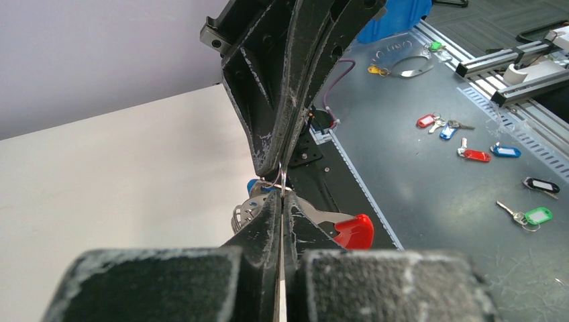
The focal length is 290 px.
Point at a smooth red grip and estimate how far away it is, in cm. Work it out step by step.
Location: (354, 238)
Edge pixels: (338, 231), (374, 231)
Size in pixels = 374 - 338 = 36 px
Actual size ≈ 2.4 cm
Depth = focal length × actual size / size in pixels = 290 × 2.4 / 36 = 19.3 cm
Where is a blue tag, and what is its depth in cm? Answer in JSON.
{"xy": [449, 130], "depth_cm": 60.1}
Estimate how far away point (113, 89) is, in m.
0.761
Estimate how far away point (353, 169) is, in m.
0.563
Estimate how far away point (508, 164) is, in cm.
54.4
